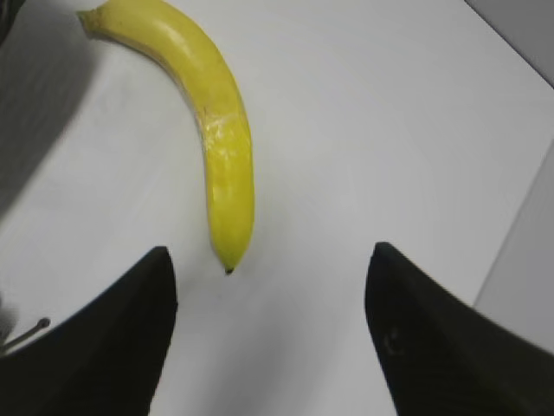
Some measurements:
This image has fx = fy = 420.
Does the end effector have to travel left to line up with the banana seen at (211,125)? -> yes
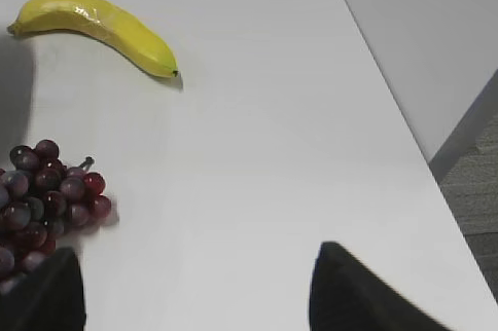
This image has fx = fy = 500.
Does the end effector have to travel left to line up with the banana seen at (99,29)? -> yes
